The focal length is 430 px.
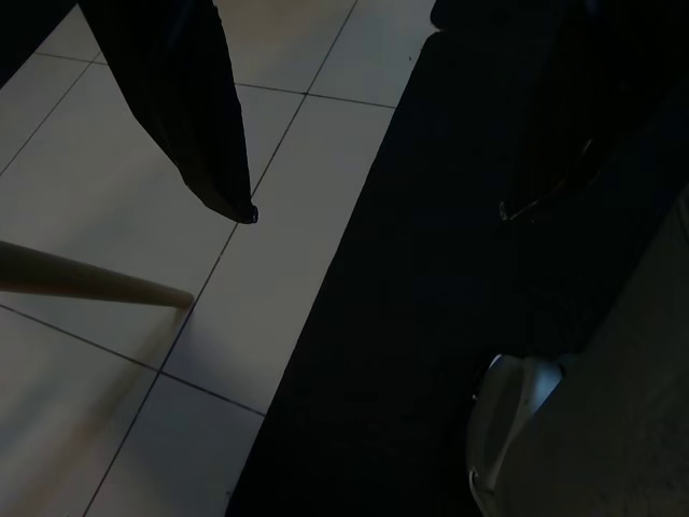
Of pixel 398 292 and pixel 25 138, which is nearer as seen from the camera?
pixel 398 292

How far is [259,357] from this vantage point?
570 mm

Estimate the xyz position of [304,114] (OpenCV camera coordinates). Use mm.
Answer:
(-76, -265, 745)

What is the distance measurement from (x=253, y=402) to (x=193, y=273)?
0.222 meters

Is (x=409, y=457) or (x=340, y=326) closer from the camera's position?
(x=409, y=457)

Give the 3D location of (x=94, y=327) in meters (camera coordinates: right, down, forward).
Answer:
(-0.383, 0.095, 0.634)

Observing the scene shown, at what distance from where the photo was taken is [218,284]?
24.71 inches

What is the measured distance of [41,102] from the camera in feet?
2.897

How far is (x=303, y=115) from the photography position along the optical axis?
745mm

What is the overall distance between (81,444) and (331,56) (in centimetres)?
75.1

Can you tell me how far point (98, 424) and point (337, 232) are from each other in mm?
425

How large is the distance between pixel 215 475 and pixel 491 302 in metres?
0.406

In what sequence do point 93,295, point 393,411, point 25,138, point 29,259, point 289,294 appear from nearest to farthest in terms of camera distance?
point 29,259 → point 93,295 → point 393,411 → point 289,294 → point 25,138

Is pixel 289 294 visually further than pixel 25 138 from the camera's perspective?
No

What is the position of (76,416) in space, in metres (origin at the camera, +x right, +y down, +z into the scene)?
(-0.377, 0.210, 0.583)

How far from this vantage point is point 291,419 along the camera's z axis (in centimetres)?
52.7

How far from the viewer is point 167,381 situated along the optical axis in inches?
22.77

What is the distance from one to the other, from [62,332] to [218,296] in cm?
25.4

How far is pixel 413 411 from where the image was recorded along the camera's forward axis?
0.504 m

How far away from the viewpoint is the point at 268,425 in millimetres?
528

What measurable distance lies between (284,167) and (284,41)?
1.015ft

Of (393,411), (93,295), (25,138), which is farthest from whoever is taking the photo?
(25,138)

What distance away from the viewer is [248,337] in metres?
0.585
